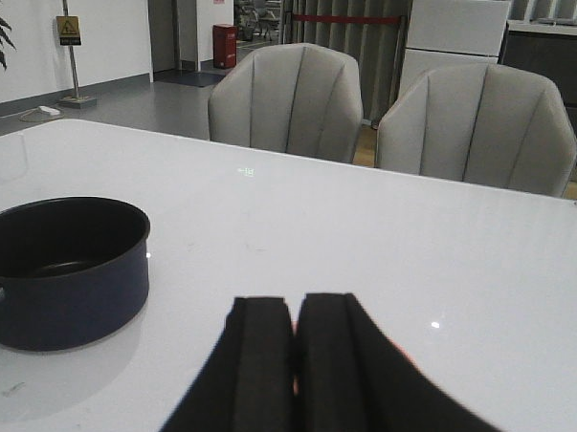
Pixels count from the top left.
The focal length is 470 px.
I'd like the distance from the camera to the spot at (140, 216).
roughly 51.3 cm
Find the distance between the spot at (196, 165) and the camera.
roughly 89.7 cm
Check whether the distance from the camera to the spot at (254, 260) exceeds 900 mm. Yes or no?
no
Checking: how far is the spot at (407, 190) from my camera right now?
roughly 83.7 cm
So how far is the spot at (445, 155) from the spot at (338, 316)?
roughly 128.6 cm
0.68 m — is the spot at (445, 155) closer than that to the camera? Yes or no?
no
